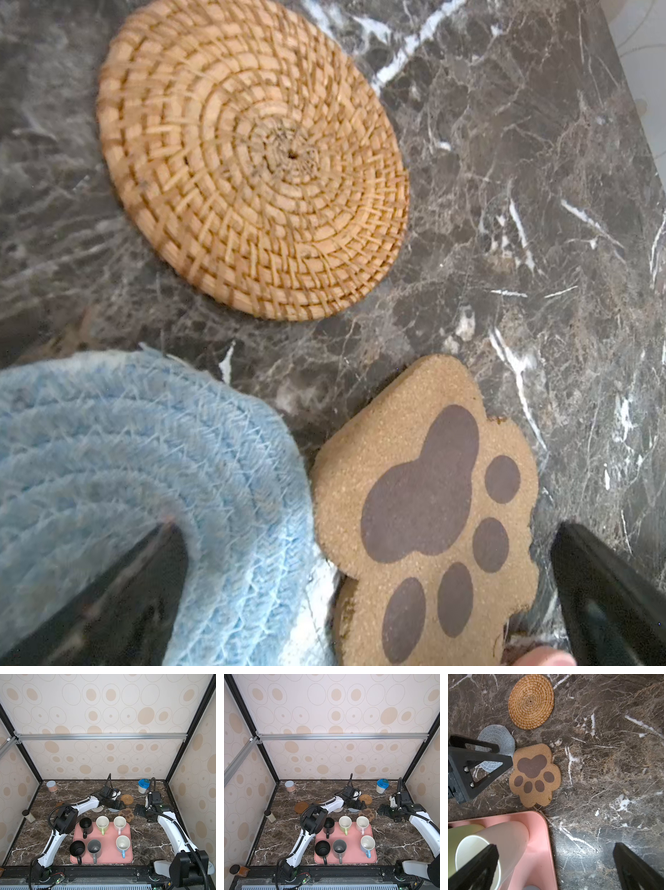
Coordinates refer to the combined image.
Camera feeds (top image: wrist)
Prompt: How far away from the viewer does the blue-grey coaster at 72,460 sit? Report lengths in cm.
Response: 9.6 centimetres

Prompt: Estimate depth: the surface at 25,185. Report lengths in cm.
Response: 10.0 centimetres

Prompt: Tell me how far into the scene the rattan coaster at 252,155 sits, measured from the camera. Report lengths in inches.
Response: 5.0 inches

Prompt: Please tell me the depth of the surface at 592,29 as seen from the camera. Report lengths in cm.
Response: 27.5 centimetres

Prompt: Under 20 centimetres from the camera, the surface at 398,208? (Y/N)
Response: Y

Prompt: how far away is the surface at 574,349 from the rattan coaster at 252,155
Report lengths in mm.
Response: 205 millimetres

